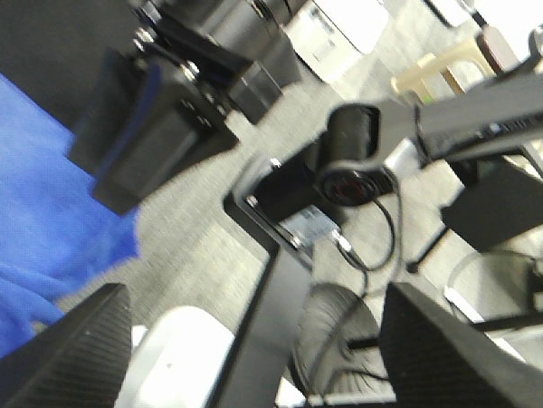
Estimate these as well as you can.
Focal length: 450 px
To be in line with the towel at (14, 208), the fingertips should slide 0.21 meters left.
From the lens, the towel at (14, 208) is about 0.41 meters away.
